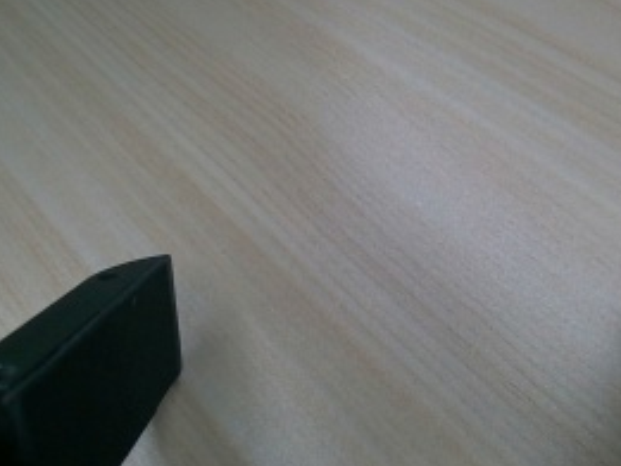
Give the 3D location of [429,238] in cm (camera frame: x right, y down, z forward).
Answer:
(3.2, 0.2, 13.7)

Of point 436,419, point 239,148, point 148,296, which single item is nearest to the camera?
point 148,296

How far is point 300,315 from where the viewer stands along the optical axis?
0.435 ft

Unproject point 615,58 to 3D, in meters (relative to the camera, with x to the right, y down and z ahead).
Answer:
(0.100, -0.058, 0.159)

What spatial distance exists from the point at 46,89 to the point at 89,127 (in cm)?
2.5

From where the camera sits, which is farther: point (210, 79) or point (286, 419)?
point (210, 79)

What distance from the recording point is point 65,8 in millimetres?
201

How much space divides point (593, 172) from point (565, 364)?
5.8 centimetres

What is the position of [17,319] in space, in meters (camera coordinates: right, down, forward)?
(-0.075, 0.023, 0.144)

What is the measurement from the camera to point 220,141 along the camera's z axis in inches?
6.37

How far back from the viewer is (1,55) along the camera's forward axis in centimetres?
19.2

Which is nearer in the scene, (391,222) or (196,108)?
(391,222)

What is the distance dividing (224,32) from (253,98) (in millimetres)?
34

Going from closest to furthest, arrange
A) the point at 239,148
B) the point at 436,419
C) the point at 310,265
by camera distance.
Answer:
the point at 436,419
the point at 310,265
the point at 239,148

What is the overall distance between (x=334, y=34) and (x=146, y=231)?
9.1 cm

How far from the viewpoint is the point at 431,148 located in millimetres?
151

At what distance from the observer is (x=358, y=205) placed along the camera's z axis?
0.477ft

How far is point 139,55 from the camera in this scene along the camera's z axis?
18.4 cm

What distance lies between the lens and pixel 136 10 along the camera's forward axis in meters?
0.20

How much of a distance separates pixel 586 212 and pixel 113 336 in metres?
0.12

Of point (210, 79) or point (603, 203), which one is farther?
point (210, 79)

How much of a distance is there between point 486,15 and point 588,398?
0.13m

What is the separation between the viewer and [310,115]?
6.39 inches
